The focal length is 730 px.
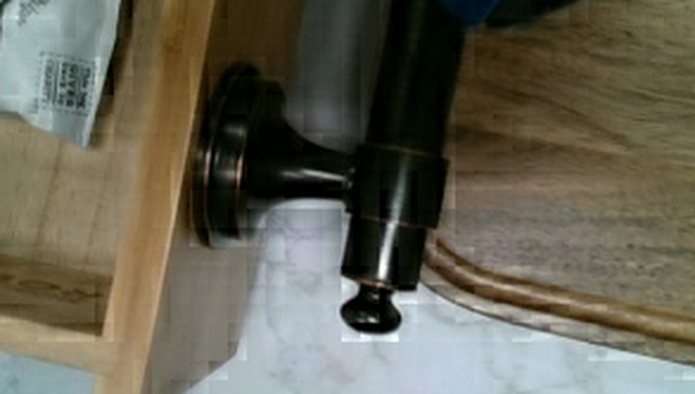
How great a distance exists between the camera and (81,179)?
0.251 m

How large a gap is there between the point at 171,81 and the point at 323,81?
11.0 centimetres

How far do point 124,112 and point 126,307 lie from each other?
10.3cm

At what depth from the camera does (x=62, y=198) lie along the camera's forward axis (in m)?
0.251

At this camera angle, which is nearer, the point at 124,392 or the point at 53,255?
the point at 124,392

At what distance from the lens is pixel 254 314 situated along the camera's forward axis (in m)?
0.285

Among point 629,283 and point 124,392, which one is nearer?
point 124,392

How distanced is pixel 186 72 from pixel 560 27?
0.478 ft

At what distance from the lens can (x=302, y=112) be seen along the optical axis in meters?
0.270

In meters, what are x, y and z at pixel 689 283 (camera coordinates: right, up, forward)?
(0.115, -0.029, 0.248)

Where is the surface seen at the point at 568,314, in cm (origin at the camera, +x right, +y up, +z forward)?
(7.6, -4.1, 25.3)

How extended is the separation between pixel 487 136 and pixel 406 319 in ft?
0.247

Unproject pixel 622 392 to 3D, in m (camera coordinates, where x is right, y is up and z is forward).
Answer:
(0.099, -0.071, 0.265)

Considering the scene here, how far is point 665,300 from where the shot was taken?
0.816 feet

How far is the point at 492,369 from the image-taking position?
0.893 ft

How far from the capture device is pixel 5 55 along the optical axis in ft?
0.763

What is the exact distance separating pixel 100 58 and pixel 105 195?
0.046 meters

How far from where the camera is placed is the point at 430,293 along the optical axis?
0.905ft

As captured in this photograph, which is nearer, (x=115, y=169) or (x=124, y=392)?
(x=124, y=392)

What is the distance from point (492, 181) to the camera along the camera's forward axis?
257 millimetres

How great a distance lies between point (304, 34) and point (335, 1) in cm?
1.6
